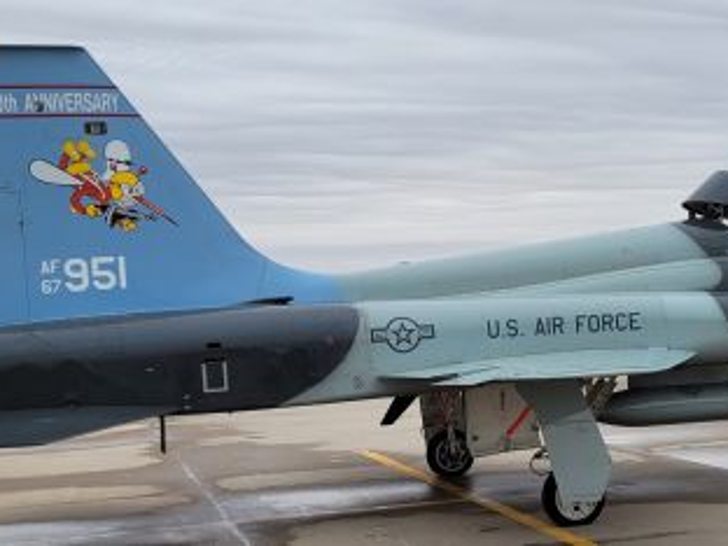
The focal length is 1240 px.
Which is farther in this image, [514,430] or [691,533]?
[514,430]

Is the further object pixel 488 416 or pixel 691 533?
pixel 488 416

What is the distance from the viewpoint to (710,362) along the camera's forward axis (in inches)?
363

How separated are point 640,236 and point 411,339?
7.88 feet

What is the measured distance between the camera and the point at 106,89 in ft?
29.7

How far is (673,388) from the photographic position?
9289mm

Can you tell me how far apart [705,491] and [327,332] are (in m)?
3.61

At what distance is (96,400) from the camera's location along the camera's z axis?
8.45 m

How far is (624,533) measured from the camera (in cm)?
849

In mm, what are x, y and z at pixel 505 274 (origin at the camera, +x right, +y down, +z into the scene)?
(1119, 10, 9794)

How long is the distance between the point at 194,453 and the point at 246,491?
10.8 feet

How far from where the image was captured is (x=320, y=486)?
11.4 metres

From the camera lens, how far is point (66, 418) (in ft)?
27.4

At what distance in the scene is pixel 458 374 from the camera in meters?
8.67

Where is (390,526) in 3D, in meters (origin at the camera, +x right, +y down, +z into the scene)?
(0.20, 1.87, 9.17)

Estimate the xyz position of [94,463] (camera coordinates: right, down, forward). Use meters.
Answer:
(-2.97, 2.10, 14.02)

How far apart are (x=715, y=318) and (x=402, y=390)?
2.41 metres

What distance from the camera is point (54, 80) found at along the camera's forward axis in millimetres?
8893

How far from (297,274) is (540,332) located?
1.98 meters

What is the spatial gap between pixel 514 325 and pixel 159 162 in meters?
2.84
